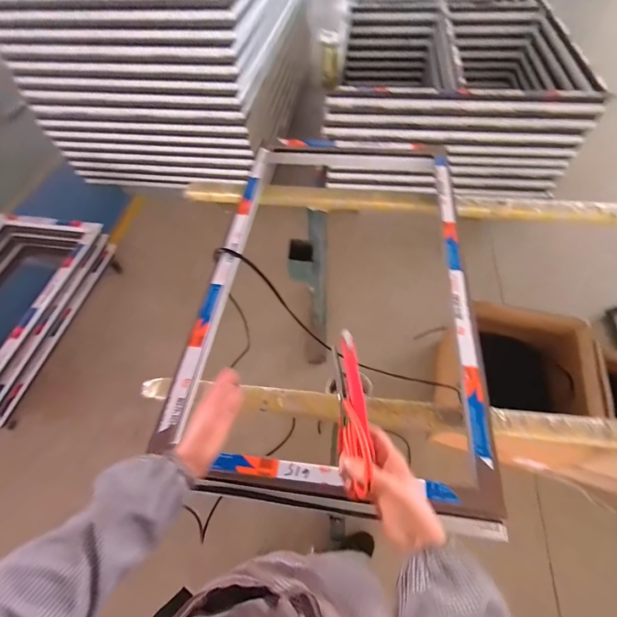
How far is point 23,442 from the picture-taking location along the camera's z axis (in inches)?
58.35

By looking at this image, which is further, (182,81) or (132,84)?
(182,81)

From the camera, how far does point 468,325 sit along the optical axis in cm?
62.9

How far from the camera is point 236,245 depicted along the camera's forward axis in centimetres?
81.4

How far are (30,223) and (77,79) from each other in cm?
104.2

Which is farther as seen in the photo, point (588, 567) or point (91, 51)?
point (588, 567)

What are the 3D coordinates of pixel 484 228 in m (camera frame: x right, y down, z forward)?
(1.081, -0.490, 1.973)

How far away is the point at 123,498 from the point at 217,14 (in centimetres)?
197.7

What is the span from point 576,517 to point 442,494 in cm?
156.9

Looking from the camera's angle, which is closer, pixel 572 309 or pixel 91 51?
pixel 91 51

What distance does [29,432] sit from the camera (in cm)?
149.2

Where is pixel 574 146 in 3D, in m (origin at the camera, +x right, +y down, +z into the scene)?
(1.358, -0.825, 1.643)

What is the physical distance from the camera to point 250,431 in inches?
57.03

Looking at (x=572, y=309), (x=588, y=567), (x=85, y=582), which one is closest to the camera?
(x=85, y=582)

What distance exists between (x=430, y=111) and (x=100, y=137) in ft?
6.37

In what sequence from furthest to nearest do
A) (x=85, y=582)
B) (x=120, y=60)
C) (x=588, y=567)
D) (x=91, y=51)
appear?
(x=588, y=567) → (x=120, y=60) → (x=91, y=51) → (x=85, y=582)

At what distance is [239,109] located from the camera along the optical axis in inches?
74.34

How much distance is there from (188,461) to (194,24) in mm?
1859

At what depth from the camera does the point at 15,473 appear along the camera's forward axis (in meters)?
1.45

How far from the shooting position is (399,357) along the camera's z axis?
5.716 feet

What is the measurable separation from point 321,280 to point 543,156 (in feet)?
4.78

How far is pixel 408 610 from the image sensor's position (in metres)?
0.30

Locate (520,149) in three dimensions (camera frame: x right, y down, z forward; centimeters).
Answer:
(115.7, -86.9, 176.0)
